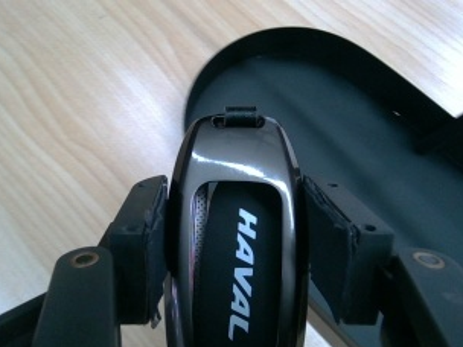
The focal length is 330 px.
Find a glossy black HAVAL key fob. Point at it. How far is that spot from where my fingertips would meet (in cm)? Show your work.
Where the fingertips would meet: pixel (232, 201), depth ≈ 11.2 cm
Glossy black HAVAL key fob: pixel (236, 247), depth ≈ 8.4 cm
Ahead = object depth - fingertip depth = 8.4 - 11.2 = -2.8 cm
Right of the fingertips ≈ -0.1 cm
Down from the fingertips ≈ 1.0 cm
Distance = √(ahead² + right² + down²) = √((-2.8)² + (-0.1)² + 1.0²) = 3.0 cm
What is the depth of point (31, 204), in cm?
23.4
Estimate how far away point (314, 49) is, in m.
0.255
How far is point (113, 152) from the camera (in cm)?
24.5
